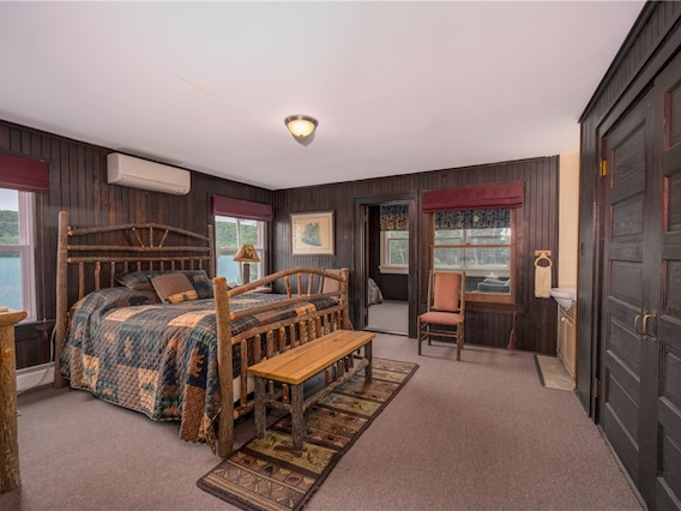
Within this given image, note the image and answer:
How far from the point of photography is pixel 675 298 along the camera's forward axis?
4.35 ft

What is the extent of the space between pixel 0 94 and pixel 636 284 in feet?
14.1

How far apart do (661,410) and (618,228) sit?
1054 millimetres

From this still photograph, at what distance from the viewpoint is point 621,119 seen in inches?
74.6

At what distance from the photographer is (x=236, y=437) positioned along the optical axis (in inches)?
89.8

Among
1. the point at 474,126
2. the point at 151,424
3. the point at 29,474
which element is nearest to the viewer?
the point at 29,474

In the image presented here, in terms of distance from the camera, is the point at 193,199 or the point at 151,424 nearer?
the point at 151,424

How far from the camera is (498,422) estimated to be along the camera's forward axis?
236 cm

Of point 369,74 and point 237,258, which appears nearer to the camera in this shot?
point 369,74

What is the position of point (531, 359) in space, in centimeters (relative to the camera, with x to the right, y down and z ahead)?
(223, 120, 375)

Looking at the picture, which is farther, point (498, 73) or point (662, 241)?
point (498, 73)

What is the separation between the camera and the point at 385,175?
492 cm

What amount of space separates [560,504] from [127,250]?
428cm

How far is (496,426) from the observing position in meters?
2.31

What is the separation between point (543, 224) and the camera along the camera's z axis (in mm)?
3966

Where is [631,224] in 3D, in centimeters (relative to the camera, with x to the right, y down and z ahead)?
(160, -17, 177)

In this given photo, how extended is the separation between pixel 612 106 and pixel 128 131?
151 inches

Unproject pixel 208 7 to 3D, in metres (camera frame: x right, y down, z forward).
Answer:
(-0.61, -1.14, 1.53)

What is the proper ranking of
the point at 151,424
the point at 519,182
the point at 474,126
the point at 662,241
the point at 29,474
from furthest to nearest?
the point at 519,182 → the point at 474,126 → the point at 151,424 → the point at 29,474 → the point at 662,241

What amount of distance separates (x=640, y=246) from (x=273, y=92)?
2.40 meters

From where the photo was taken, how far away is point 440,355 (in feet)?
13.0

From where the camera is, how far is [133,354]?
2.54m

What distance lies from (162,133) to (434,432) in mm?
3475
